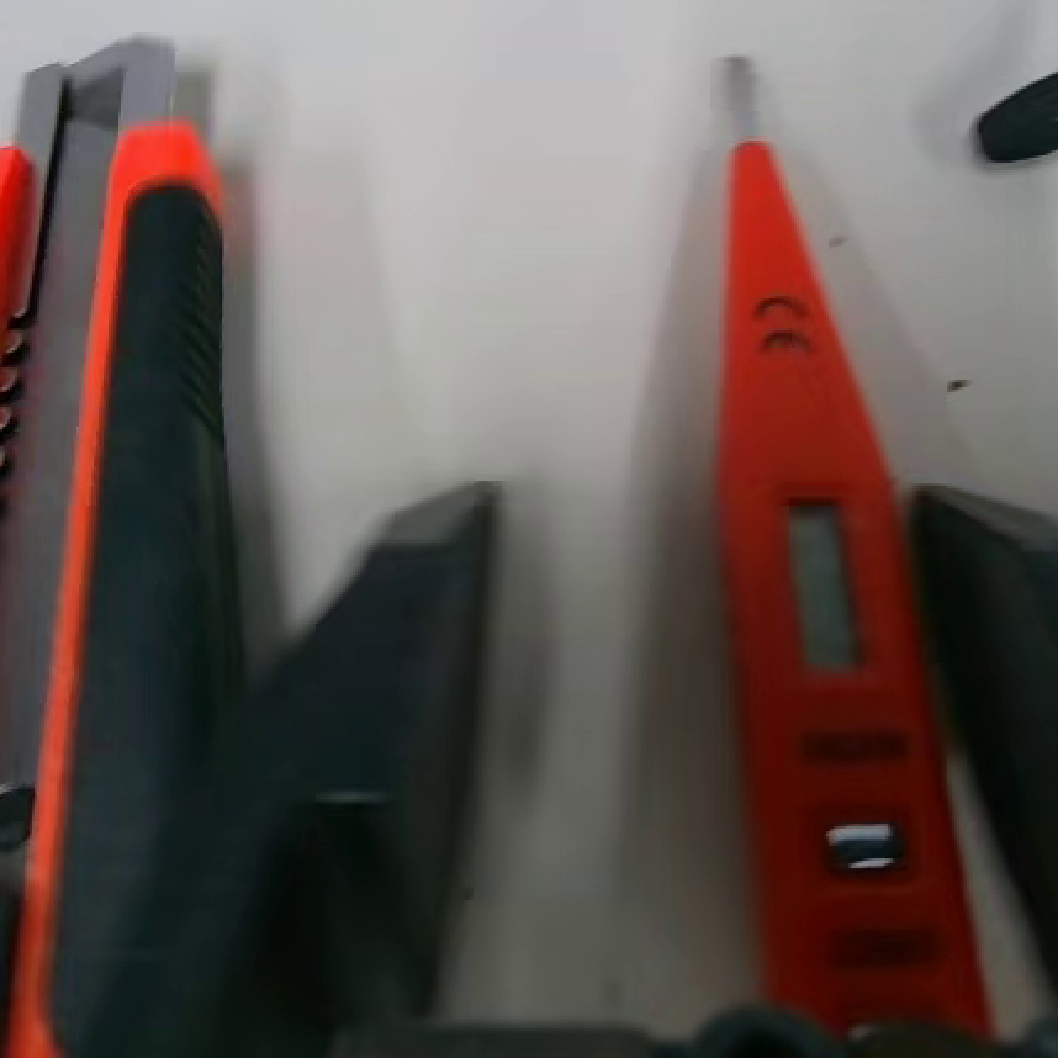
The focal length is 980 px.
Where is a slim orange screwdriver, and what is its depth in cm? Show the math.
Pixel: (810, 612)
Edges: (724, 568), (901, 537)
Apparent size = sqrt((901 - 724)^2 + (568 - 537)^2) = 180 px
True size ≈ 1.7 cm
Distance from the camera = focal length * true size / apparent size = 980 * 1.7 / 180 = 9.3 cm
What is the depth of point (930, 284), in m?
0.113
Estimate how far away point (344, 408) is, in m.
0.110
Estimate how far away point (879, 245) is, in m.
0.116
